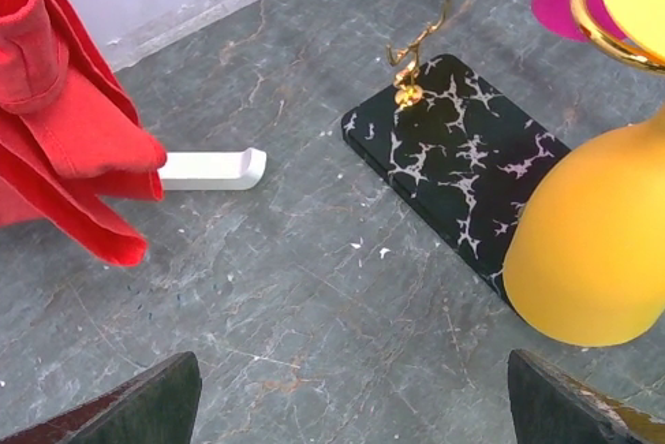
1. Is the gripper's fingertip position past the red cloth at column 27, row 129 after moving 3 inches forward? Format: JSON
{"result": false}
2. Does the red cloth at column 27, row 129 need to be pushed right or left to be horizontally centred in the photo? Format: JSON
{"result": "right"}
